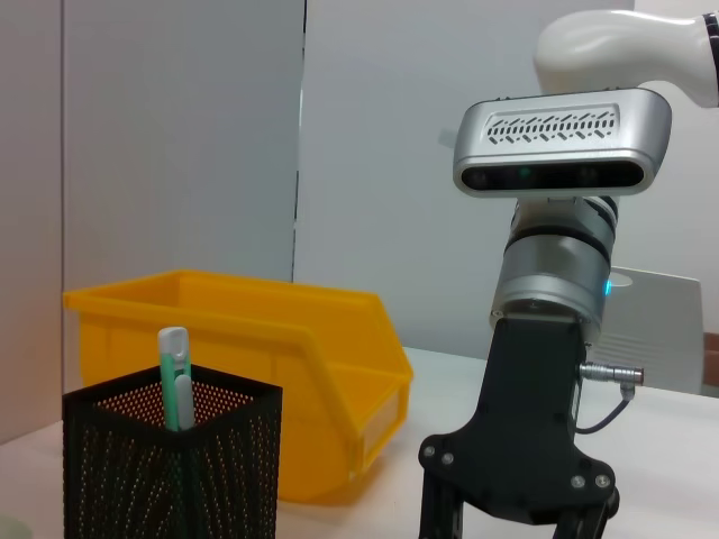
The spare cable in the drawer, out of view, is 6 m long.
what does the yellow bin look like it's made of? It looks like plastic.
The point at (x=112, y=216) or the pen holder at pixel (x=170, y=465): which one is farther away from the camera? It would be the point at (x=112, y=216).
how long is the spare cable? The spare cable is 6 m long.
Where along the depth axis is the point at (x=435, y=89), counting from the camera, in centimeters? Close to 87.5 centimeters.
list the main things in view robot arm with camera and gripper, yellow bin, black mesh holder, green and white pen-like item, grey panels, white table
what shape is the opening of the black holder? It's roughly square.
